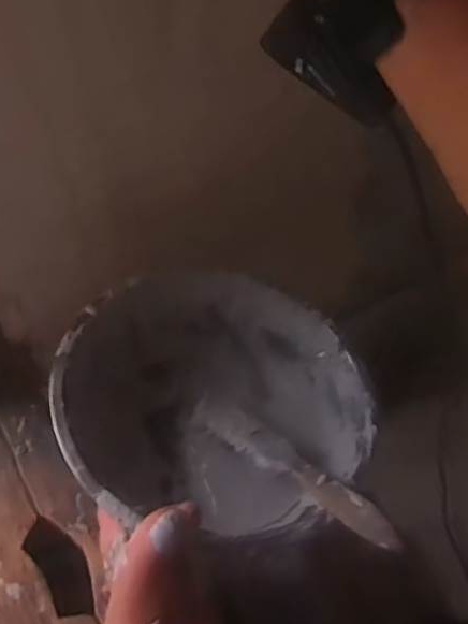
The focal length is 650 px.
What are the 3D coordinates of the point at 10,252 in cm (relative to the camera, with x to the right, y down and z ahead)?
(-17.0, -4.5, 49.5)

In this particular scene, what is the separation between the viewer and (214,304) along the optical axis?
490mm

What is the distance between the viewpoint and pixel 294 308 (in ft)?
1.547

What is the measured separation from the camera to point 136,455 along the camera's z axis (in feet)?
1.397

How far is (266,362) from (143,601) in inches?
8.22

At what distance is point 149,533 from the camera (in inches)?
13.41

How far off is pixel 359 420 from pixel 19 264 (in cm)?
28.4

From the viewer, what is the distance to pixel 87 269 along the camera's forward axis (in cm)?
56.2

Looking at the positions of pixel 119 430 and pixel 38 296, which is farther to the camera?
pixel 38 296

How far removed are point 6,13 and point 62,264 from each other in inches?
8.20

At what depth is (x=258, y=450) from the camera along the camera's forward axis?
16.60 inches

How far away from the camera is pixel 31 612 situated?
1.453 ft

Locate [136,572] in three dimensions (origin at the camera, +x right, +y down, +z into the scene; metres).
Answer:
(-0.051, 0.136, 0.335)

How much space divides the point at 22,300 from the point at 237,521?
10.20 inches

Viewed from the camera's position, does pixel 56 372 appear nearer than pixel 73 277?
Yes

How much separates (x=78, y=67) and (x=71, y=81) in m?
0.010

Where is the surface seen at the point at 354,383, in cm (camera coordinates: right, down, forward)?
(8.2, 4.9, 44.5)

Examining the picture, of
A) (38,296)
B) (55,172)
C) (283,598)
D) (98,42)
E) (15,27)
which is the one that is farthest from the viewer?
(283,598)

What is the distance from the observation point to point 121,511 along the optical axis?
0.358m

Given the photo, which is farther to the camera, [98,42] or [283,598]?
[283,598]

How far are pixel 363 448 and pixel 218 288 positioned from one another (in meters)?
0.157

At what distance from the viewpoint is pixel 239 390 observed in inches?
19.21

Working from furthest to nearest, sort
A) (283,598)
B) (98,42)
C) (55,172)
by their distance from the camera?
(283,598), (55,172), (98,42)
